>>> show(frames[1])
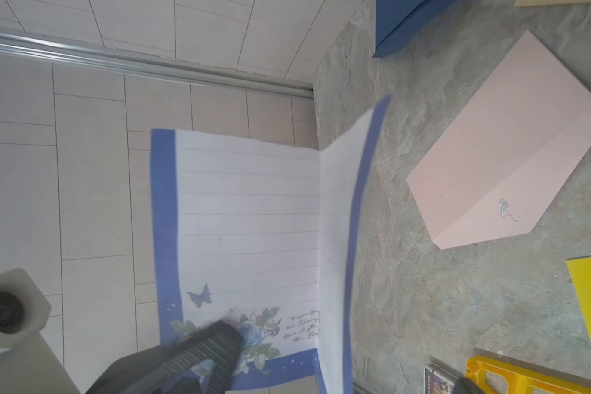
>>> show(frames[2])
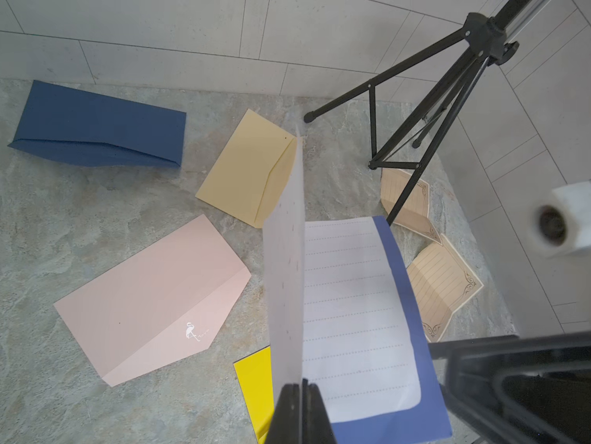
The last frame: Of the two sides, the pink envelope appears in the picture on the left.
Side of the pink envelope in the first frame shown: right.
